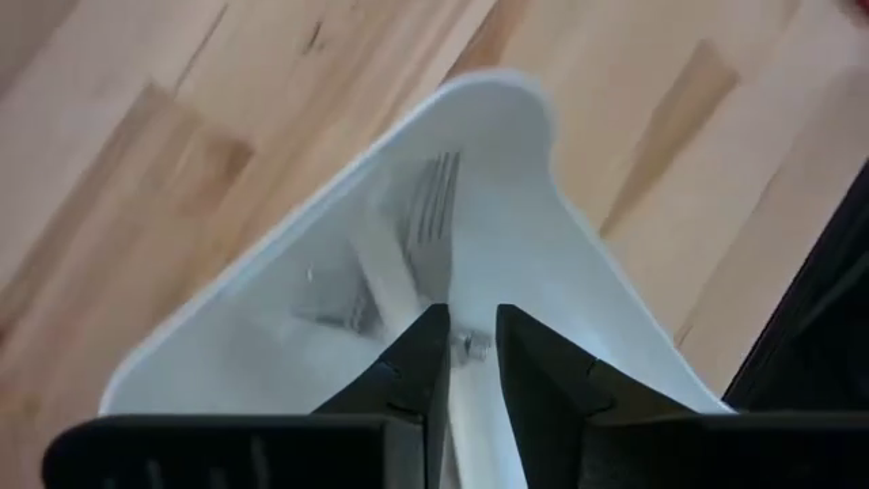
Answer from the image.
- How far the fingers are from the little at (471, 338)? In centimetres, please. Round it.
- 9 cm.
